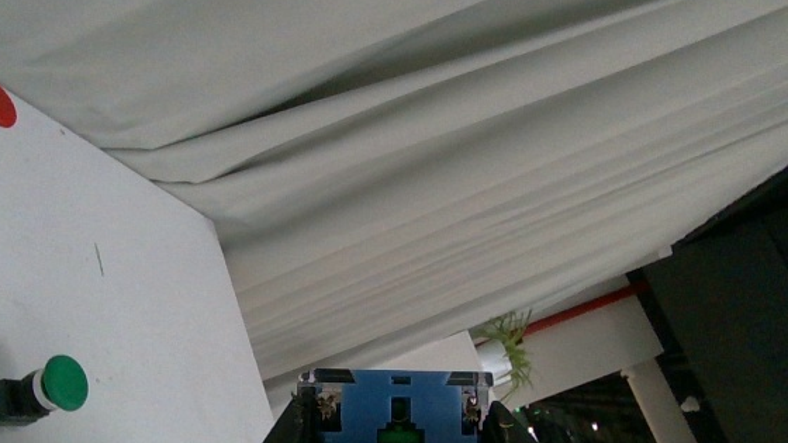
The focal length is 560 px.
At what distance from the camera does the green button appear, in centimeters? 36.5 centimeters.
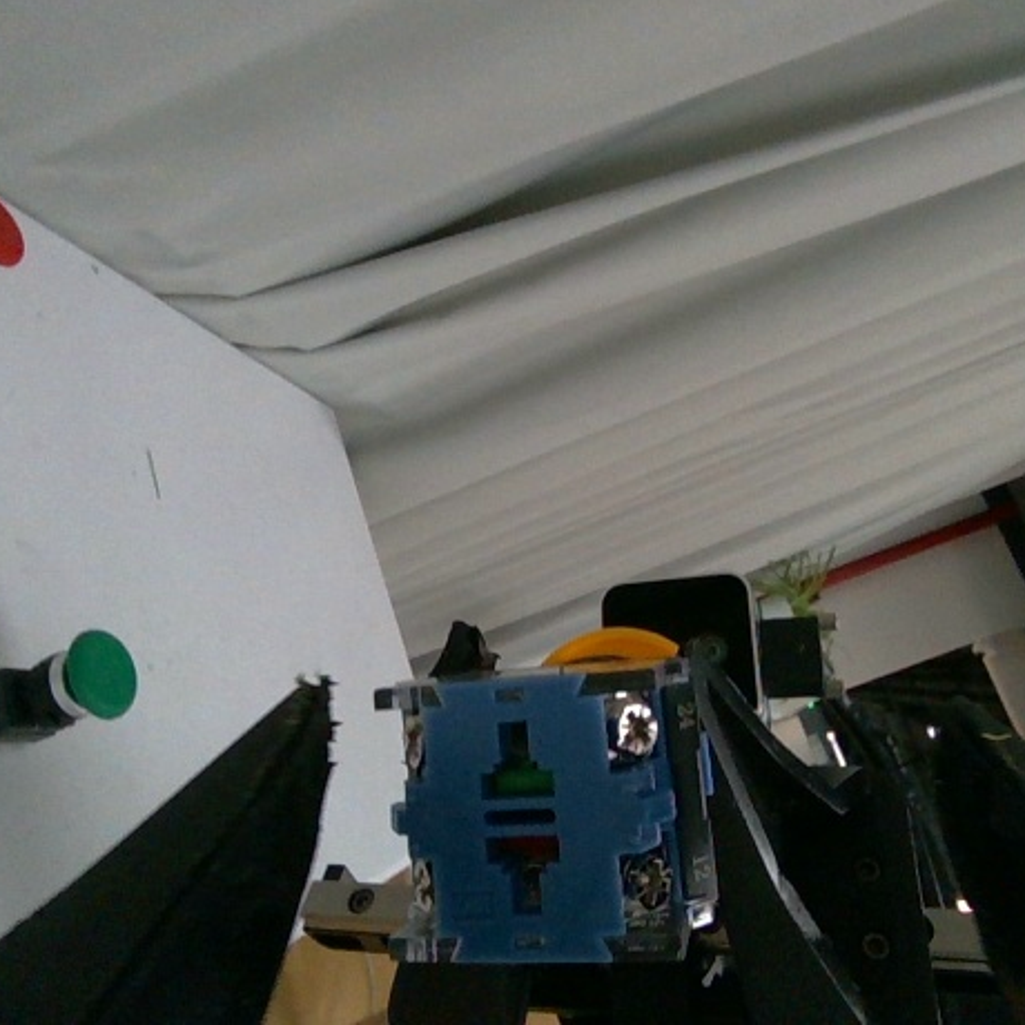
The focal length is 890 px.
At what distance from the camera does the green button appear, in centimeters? 36.6 centimeters.
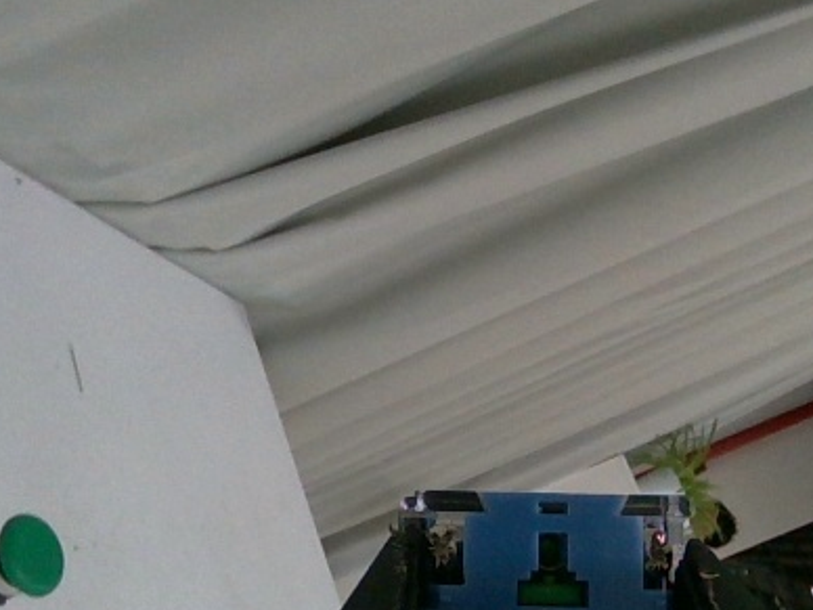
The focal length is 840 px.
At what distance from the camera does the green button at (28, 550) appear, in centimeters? 37.0 centimeters.
